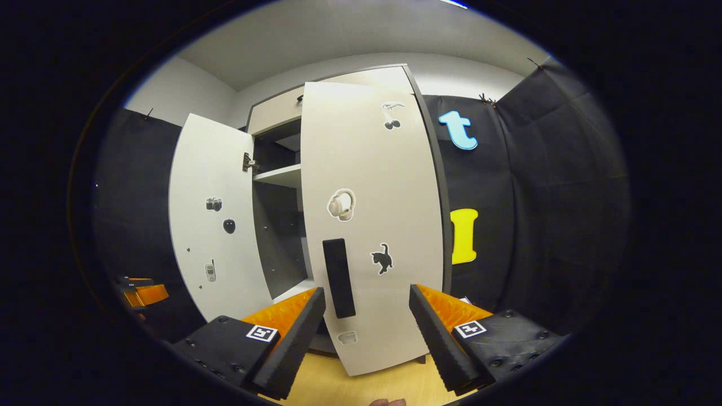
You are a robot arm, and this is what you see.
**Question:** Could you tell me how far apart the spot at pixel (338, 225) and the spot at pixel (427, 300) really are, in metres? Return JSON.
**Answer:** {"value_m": 0.222}

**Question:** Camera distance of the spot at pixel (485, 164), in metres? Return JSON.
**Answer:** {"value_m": 0.806}

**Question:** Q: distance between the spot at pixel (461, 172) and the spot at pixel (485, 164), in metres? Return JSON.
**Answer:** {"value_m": 0.180}

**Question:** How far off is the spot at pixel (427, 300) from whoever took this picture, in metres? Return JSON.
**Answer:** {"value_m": 0.109}

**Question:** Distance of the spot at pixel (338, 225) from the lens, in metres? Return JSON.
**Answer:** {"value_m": 0.308}

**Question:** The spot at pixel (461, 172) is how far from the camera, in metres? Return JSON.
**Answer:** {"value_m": 0.833}

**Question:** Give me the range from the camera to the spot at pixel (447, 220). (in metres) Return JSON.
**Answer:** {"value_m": 0.348}

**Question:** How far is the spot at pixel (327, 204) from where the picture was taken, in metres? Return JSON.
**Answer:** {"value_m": 0.304}

